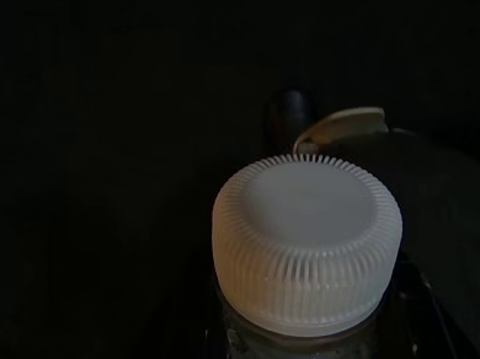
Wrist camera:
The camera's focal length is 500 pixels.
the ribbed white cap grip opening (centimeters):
2.8
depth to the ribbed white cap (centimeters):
7.3
